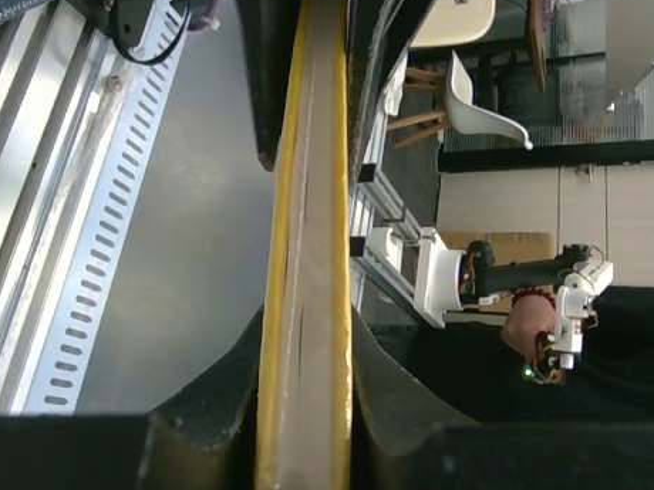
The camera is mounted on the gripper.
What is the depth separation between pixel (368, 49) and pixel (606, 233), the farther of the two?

3.771 metres

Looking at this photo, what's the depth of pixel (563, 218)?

4.027 metres

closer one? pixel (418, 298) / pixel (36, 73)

pixel (36, 73)

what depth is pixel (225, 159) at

0.514 metres

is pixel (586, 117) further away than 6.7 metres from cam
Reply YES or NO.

NO

